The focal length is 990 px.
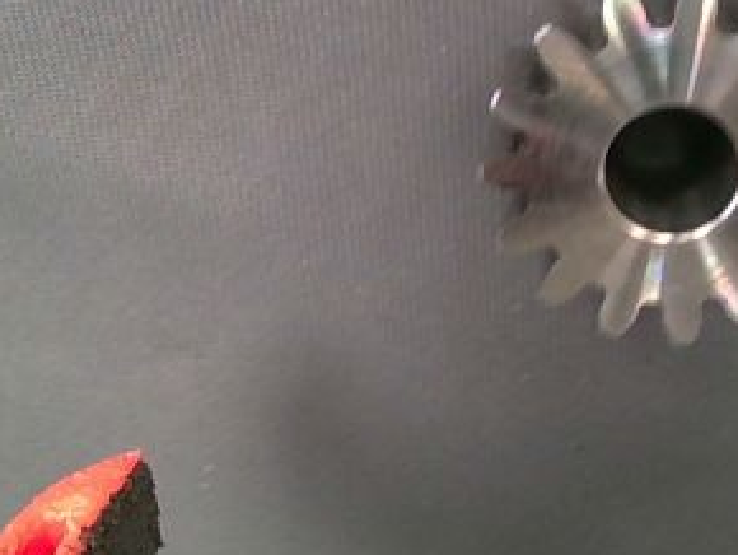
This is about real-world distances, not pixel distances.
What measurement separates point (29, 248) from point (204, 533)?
0.06 metres

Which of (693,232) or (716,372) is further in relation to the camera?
(716,372)

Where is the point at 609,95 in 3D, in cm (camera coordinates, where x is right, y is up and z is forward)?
(2.6, 2.0, 10.3)

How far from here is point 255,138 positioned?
0.457ft

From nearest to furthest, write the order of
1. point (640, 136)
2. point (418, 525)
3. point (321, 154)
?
point (640, 136) < point (321, 154) < point (418, 525)

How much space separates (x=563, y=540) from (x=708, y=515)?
0.077 feet

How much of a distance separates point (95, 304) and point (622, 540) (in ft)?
0.30

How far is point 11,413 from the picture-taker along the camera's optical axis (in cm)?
16.7

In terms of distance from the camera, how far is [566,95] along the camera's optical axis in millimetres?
104

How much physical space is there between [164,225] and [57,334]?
0.03 m

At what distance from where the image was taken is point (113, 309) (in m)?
0.15

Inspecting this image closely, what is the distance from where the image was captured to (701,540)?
152mm

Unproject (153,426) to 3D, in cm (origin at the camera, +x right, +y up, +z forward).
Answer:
(-3.5, -2.4, 16.3)

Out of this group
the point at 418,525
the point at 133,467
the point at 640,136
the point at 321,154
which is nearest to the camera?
the point at 133,467

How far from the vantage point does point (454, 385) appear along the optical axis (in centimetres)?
15.0

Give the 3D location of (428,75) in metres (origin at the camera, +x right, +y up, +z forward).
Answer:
(0.008, 0.027, 0.131)

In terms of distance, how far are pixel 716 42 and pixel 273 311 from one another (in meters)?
0.08

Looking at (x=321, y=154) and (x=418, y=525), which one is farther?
(x=418, y=525)

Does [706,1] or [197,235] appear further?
[197,235]

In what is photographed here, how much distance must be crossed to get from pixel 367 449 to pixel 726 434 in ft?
0.18

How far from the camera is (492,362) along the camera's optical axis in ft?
0.48

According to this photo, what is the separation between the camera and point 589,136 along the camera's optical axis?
0.346 feet

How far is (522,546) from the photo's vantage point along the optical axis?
15.9 centimetres
